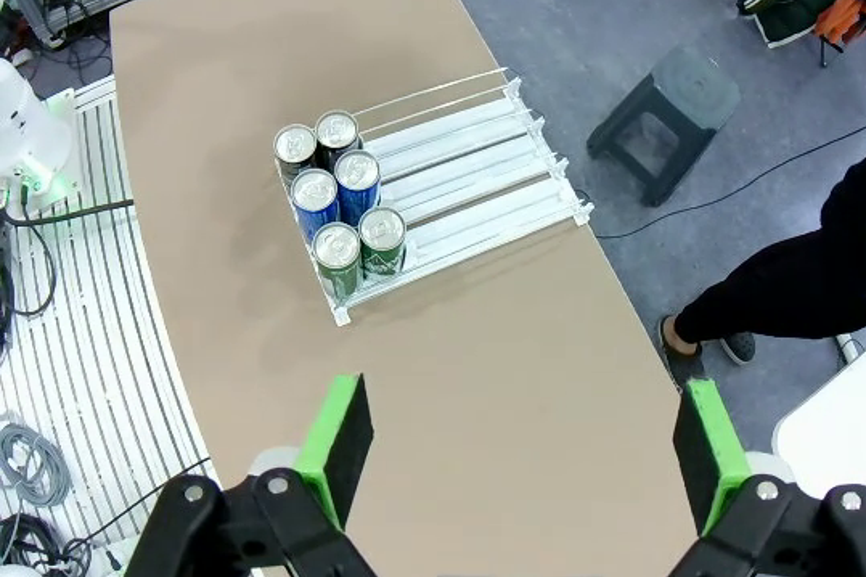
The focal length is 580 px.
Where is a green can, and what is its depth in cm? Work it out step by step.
Location: (338, 241)
Endpoints: (317, 266), (360, 257)
Span in the image = sqrt((360 - 317)^2 + (266 - 257)^2) = 44 px
Actual span: about 4.7 cm
Depth = focal length * actual span / span in the image = 580 * 4.7 / 44 = 62.0 cm
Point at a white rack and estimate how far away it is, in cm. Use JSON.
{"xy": [473, 175], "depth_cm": 81.4}
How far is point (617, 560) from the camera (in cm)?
65.9
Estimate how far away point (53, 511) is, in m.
0.614
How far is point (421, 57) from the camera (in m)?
0.880
